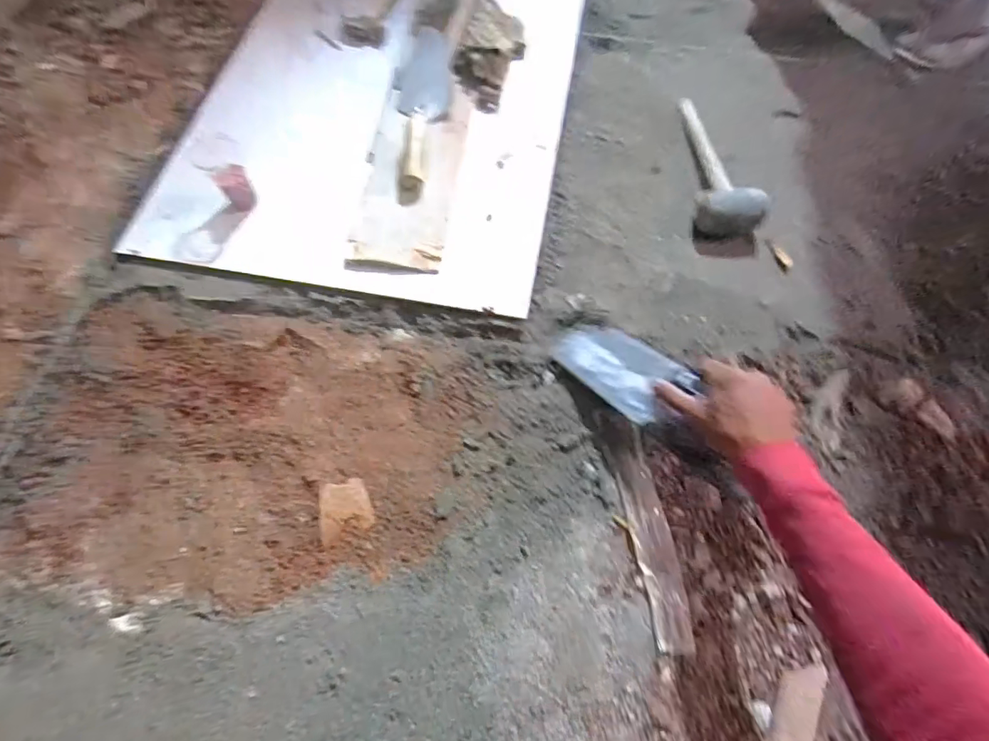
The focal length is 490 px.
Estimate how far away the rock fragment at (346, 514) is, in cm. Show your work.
Endpoints: (329, 482), (329, 547)
Actual span ≈ 7.7 cm
Apparent span = 547 - 482 = 65 px
Depth = focal length · actual span / apparent span = 490 · 7.7 / 65 = 58.0 cm
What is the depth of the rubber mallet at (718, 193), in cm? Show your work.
Endpoints: (689, 99), (707, 238)
Actual span ≈ 21.9 cm
Apparent span = √((707 - 689)² + (238 - 99)²) = 140 px
Depth = focal length · actual span / apparent span = 490 · 21.9 / 140 = 76.7 cm
